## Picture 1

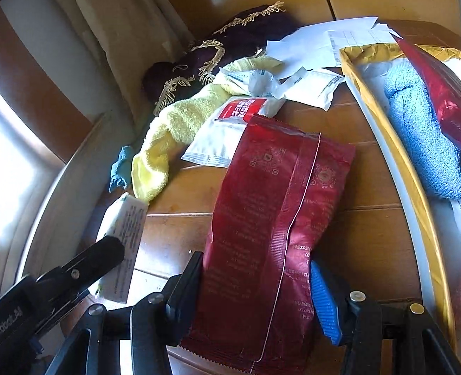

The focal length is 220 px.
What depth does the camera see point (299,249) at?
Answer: 10 centimetres
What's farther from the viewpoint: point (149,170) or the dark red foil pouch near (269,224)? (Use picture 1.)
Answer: point (149,170)
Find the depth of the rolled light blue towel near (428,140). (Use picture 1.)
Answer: 8 centimetres
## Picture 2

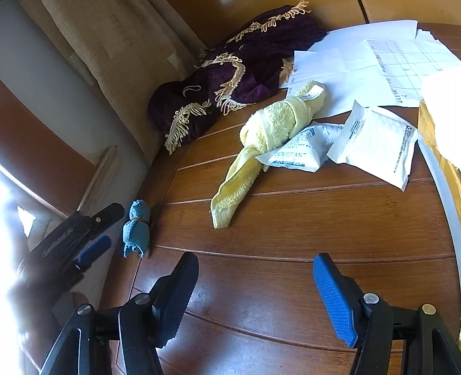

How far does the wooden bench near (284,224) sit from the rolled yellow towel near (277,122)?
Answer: 10 centimetres
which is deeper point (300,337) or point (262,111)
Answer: point (262,111)
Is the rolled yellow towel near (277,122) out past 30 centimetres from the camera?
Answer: no
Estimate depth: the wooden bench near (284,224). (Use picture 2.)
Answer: 18 centimetres
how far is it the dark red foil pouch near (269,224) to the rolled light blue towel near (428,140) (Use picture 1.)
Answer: 11 centimetres
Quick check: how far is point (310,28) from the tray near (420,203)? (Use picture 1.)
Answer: 54 centimetres
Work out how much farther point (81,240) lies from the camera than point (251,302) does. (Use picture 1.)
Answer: 23 centimetres
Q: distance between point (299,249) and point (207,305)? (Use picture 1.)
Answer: 5 centimetres
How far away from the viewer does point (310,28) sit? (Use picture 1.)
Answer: 40 centimetres
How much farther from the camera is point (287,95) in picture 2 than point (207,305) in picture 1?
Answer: 19 centimetres
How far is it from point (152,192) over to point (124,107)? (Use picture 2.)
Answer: 16 centimetres
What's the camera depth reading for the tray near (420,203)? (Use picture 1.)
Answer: 7 centimetres
